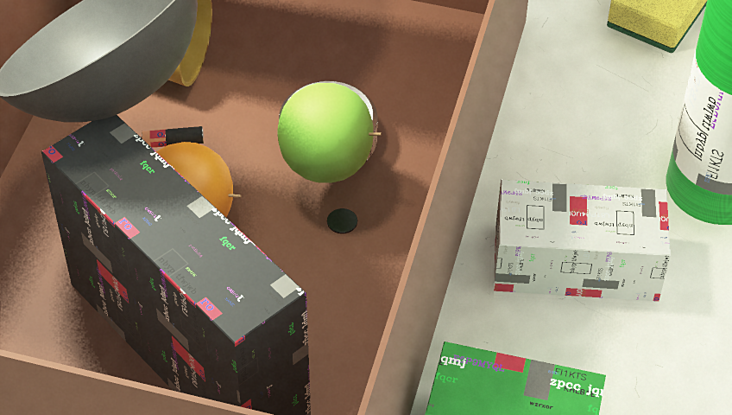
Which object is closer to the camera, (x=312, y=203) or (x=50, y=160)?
(x=50, y=160)

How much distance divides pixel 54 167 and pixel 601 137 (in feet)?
1.64

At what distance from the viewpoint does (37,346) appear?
1.29 m

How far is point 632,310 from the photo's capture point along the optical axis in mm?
1321

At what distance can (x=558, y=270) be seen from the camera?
4.276 feet

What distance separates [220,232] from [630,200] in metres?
0.35

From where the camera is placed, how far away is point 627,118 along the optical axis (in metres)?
1.45

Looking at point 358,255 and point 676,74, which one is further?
point 676,74

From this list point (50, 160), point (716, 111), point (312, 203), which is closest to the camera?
point (50, 160)

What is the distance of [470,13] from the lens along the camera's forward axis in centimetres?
152.8

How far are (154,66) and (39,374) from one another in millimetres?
253

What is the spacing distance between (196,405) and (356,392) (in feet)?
0.91

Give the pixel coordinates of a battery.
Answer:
[173, 136]

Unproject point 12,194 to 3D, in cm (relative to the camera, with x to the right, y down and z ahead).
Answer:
(-30.0, -1.1, 138.8)

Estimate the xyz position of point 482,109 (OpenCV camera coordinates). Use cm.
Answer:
(9.4, -7.9, 131.2)

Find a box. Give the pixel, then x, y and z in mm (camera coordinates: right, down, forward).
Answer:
(177, 274), at (-130, 46, 1130)

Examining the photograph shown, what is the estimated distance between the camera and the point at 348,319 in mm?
1310

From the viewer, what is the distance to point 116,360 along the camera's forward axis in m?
1.28

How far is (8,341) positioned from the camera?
4.250 feet
